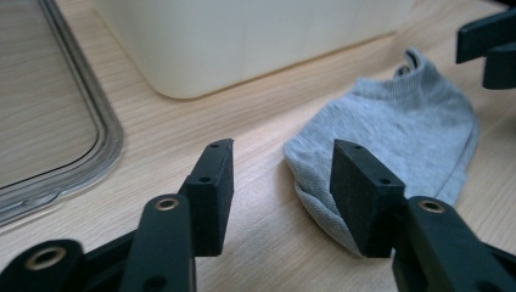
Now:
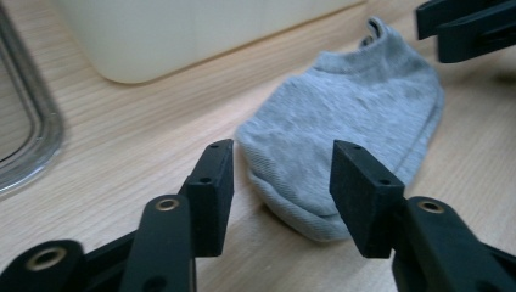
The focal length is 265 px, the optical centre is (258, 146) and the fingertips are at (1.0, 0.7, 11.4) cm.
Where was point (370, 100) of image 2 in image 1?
[408, 126]
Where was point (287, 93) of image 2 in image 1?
[330, 114]
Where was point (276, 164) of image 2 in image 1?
[325, 182]
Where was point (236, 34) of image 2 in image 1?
[279, 58]
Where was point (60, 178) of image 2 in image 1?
[120, 182]
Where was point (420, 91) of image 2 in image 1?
[456, 120]
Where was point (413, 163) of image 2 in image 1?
[454, 188]
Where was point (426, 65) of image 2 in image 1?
[459, 95]
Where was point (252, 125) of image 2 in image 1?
[297, 144]
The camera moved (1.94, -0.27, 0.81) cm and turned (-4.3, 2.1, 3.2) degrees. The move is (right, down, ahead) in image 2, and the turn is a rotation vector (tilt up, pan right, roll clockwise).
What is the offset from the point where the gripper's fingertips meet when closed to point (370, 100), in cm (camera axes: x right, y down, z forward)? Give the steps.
In image 1: (408, 126)
Lens distortion: small
Without the rotation = (408, 126) rotated by (4.3, -2.1, -3.2) degrees = (395, 98)
Shift in x = 395 - 370 = 25 px
Pixels from centre = 395 - 258 = 137 px
Depth = (focal length · move right - pixels from centre · move ahead) / shift = (265 · 1.94 - 137 · 0.81) / 25 = (514.1 - 110.97) / 25 = 403.13 / 25 = 16.1 cm
Right of the camera = (x - centre x) · depth / focal length = (370 - 258) · 16.1 / 265 = 6.8 cm
Down from the camera = (y - centre y) · depth / focal length = (100 - 146) · 16.1 / 265 = -2.8 cm
Offset = (right, down, depth) - fingertips = (6.8, -2.8, 16.1) - (1.0, 0.7, 11.4) = (5.8, -3.5, 4.7) cm
Is that point where the fingertips would close? no
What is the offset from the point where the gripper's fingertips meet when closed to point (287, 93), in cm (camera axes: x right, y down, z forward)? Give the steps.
In image 1: (330, 114)
Lens distortion: small
Without the rotation = (330, 114) rotated by (4.3, -2.1, -3.2) degrees = (318, 90)
Shift in x = 318 - 287 = 31 px
Pixels from centre = 318 - 258 = 60 px
Depth = (focal length · move right - pixels from centre · move ahead) / shift = (265 · 1.94 - 60 · 0.81) / 31 = (514.1 - 48.6) / 31 = 465.5 / 31 = 15.0 cm
Right of the camera = (x - centre x) · depth / focal length = (287 - 258) · 15.0 / 265 = 1.6 cm
Down from the camera = (y - centre y) · depth / focal length = (93 - 146) · 15.0 / 265 = -3.0 cm
Offset = (right, down, depth) - fingertips = (1.6, -3.0, 15.0) - (1.0, 0.7, 11.4) = (0.6, -3.7, 3.6) cm
Is that point where the fingertips would close? no
